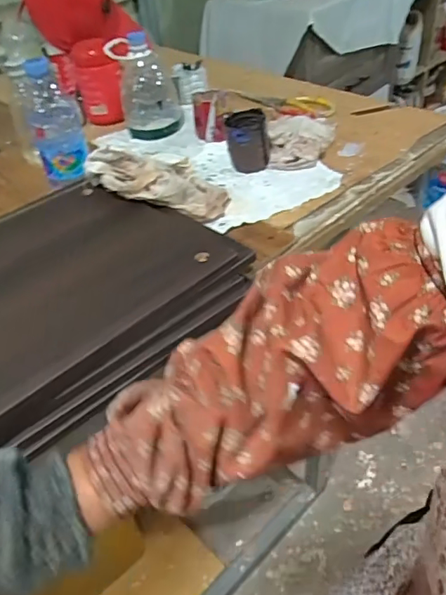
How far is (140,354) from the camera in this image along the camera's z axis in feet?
1.613

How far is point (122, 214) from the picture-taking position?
61.4 centimetres

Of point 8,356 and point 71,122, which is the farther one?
point 71,122

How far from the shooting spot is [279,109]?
0.995 meters

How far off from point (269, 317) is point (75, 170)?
0.551m

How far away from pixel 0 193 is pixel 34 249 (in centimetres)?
30.6

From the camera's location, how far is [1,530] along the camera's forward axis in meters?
0.274

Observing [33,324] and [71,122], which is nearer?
[33,324]

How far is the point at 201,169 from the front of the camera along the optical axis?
83.0 centimetres

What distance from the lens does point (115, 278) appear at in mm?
520

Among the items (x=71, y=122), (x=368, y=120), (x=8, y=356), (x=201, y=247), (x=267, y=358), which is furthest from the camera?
(x=368, y=120)

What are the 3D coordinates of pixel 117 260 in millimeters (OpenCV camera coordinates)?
(-110, -38, 534)

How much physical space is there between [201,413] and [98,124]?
0.836m

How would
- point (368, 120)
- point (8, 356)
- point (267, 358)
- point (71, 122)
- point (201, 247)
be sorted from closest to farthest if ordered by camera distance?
point (267, 358), point (8, 356), point (201, 247), point (71, 122), point (368, 120)

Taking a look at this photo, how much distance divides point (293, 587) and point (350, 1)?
1759 mm

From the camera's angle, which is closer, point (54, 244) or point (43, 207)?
point (54, 244)

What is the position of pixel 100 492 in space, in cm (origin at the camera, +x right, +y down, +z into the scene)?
(-7.2, 11.5, 30.3)

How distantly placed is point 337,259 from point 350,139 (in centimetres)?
65.4

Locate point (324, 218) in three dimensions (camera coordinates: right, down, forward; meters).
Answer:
(0.141, -0.109, 0.700)

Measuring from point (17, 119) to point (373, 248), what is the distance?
2.316 feet

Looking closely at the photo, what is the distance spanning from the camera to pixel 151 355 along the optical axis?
49.8 centimetres

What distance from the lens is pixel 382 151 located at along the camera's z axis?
0.834 metres

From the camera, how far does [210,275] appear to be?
529 mm
